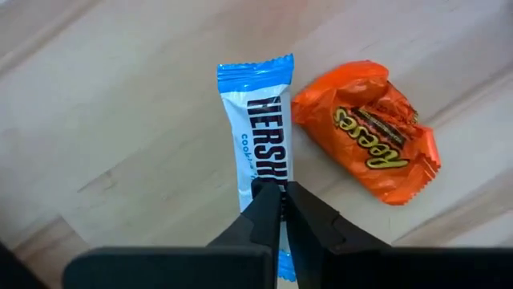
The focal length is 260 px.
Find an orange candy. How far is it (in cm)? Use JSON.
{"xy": [369, 140], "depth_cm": 12.9}
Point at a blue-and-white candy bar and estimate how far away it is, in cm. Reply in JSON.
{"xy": [260, 148], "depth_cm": 10.4}
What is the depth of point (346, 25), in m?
0.132
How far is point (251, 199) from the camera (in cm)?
11.2
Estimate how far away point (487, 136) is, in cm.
15.1
